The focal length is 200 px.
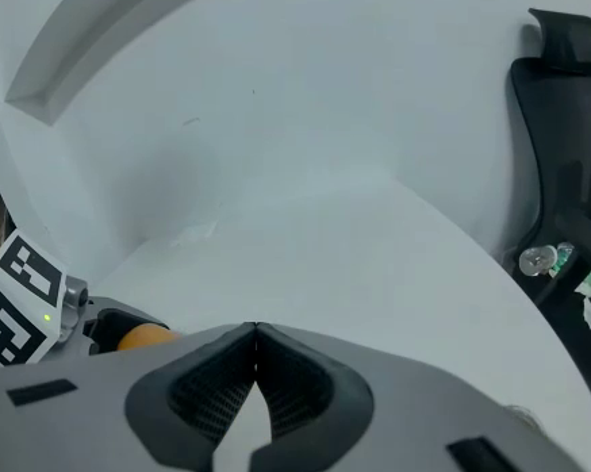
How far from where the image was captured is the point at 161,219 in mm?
555

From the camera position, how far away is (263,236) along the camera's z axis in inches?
16.28

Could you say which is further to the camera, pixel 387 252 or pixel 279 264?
pixel 279 264

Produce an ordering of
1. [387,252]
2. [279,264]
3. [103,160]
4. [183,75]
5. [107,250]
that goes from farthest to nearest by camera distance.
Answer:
[107,250] > [103,160] > [183,75] > [279,264] > [387,252]

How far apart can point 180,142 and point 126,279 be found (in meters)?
0.370

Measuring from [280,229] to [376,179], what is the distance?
270 mm

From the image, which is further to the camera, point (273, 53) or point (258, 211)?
point (258, 211)

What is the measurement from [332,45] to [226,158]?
0.354 meters

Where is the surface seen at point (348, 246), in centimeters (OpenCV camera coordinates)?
(8.1, 1.7, 31.4)

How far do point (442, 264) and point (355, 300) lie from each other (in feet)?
0.391

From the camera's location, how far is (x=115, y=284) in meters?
0.374

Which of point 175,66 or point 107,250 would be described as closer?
point 175,66

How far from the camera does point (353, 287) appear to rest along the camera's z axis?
9.61 inches

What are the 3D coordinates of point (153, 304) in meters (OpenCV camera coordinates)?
(-0.237, 0.123, 0.290)

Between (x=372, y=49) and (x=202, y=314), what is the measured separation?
0.588 meters

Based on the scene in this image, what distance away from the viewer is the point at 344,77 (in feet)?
1.196

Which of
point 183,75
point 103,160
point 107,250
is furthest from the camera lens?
point 107,250

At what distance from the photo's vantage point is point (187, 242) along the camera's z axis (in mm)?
481

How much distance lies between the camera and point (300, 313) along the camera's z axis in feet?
0.753

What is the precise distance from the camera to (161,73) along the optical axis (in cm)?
34.0

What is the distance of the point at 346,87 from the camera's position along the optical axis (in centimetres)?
37.5

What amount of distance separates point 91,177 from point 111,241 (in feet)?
0.870

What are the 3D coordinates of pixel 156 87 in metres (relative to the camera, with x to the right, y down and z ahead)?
(-0.335, -0.370, 0.357)
